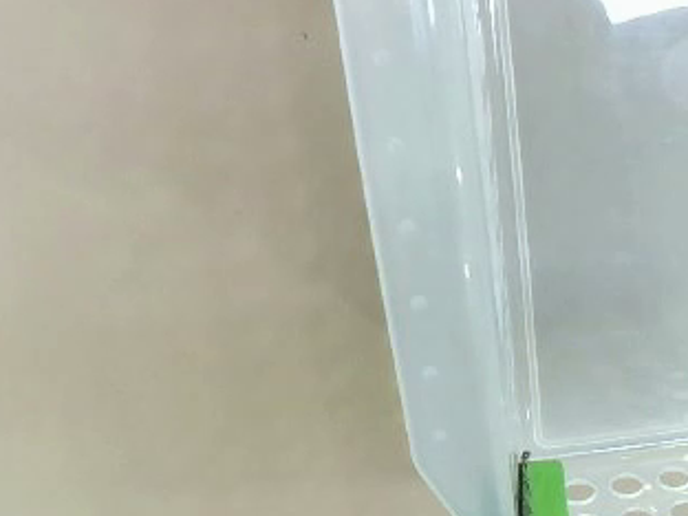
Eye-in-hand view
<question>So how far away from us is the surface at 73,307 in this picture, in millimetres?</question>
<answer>About 196 mm.</answer>
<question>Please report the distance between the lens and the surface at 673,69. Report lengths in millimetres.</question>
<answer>About 156 mm.</answer>
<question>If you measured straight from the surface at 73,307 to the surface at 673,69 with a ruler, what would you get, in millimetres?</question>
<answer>About 153 mm.</answer>
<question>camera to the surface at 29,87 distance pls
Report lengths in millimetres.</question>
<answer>About 172 mm.</answer>
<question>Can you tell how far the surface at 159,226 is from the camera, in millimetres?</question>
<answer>About 183 mm.</answer>
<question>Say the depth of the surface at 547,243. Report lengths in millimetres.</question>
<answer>About 179 mm.</answer>
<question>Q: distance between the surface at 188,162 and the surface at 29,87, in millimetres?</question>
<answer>About 42 mm.</answer>
